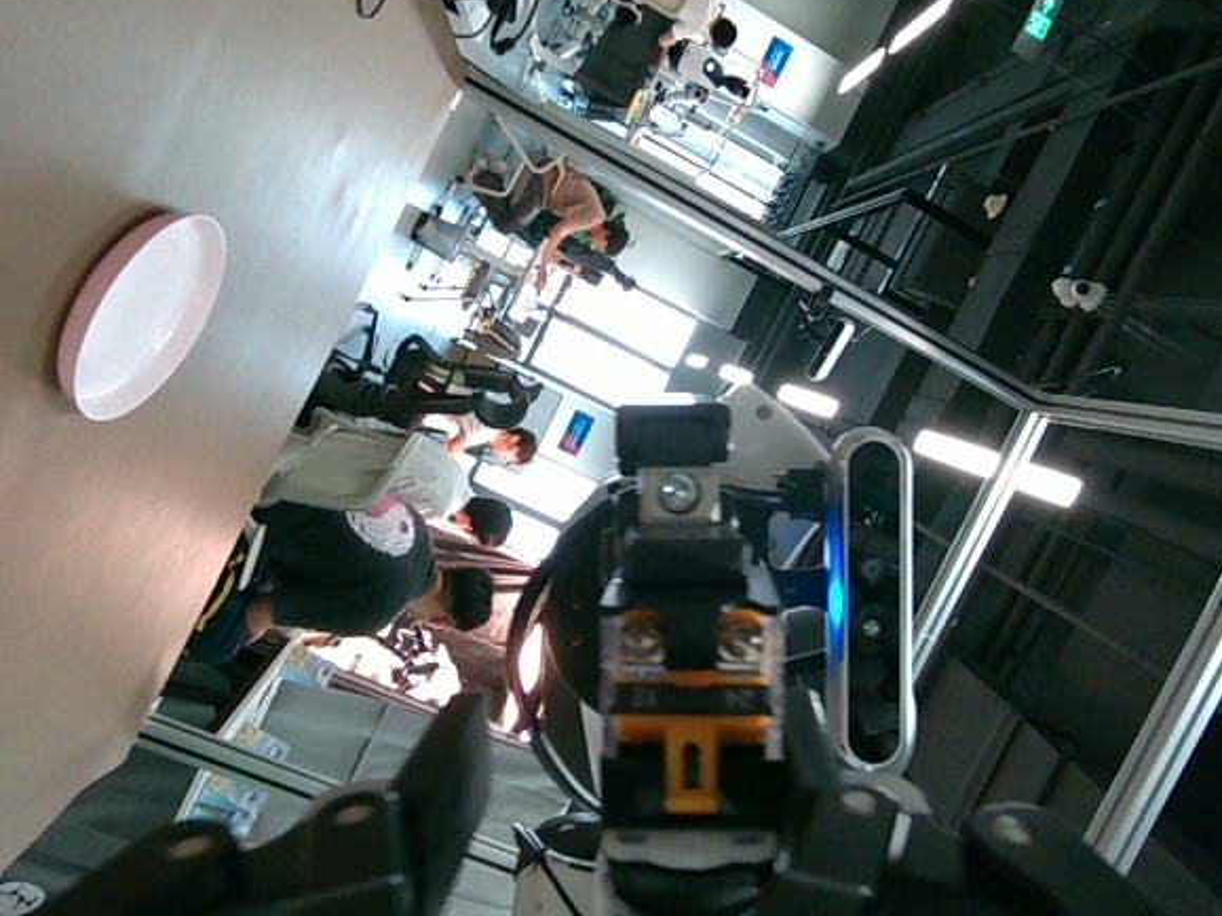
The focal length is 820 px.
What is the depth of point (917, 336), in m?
1.474
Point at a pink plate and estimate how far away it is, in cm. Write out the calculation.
Pixel: (142, 304)
Edges: (76, 407), (204, 215)
Span in pixels = √((204 - 76)² + (407 - 215)²) = 231 px
Actual span ≈ 18.1 cm
Depth = focal length × actual span / span in pixels = 820 × 18.1 / 231 = 64.3 cm
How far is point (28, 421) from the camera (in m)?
0.597
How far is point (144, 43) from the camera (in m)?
0.518
